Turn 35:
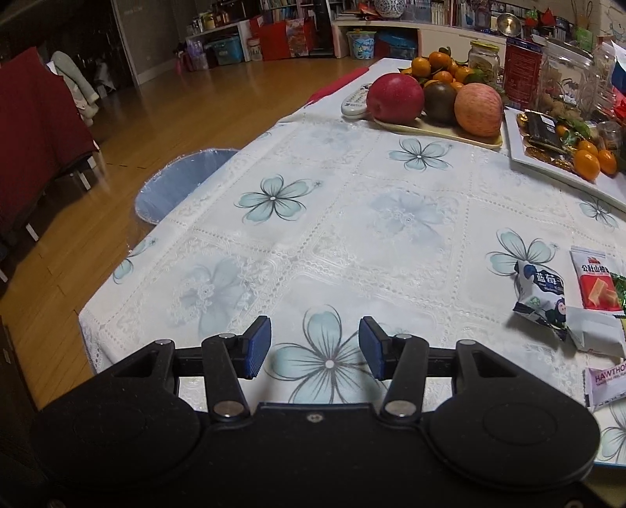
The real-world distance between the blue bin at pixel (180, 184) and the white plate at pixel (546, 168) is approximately 57.9 cm.
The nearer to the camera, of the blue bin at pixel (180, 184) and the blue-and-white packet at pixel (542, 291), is the blue-and-white packet.
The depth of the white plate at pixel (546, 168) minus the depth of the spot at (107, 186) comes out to -79.9 cm.
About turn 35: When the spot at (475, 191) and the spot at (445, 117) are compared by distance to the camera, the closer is the spot at (475, 191).
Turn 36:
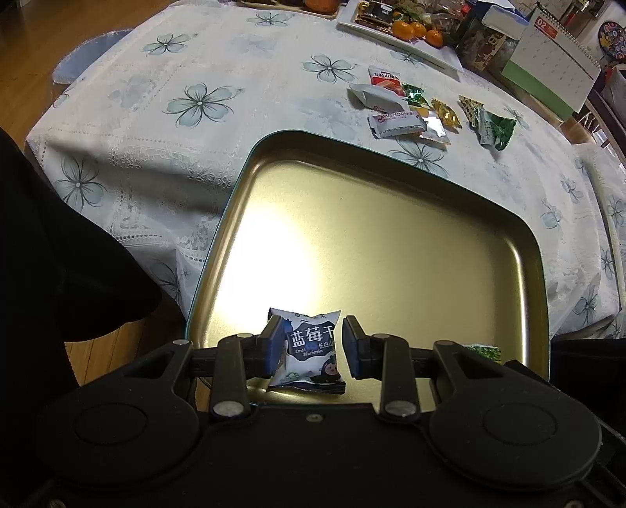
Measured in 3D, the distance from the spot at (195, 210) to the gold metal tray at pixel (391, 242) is 18.7 cm.
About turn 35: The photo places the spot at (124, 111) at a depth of 214.3 cm.
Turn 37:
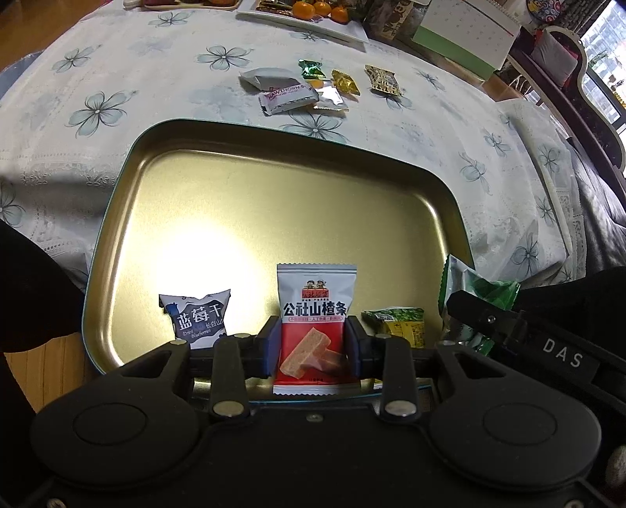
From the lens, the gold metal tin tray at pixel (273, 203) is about 24.3 cm away.
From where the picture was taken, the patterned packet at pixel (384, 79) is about 37.5 cm away.
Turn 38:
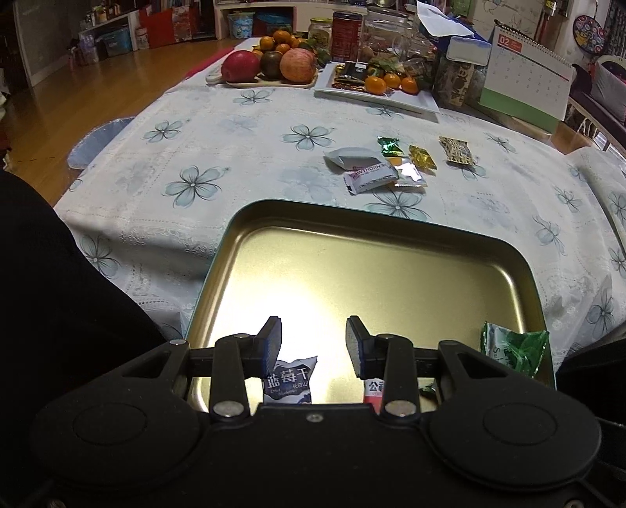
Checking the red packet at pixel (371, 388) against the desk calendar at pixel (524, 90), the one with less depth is the red packet.
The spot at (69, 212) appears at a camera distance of 29.7 cm.
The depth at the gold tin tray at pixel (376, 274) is 27.0 cm.
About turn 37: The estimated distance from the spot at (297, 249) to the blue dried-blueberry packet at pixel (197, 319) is 9.9 cm.
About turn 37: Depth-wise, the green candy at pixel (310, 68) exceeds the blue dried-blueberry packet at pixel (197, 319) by 17.3 cm.
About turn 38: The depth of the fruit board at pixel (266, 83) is 53.0 cm.
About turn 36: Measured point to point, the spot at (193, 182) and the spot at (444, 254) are 24.1 cm apart.
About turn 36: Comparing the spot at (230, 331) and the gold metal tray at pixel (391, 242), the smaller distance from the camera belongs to the spot at (230, 331).
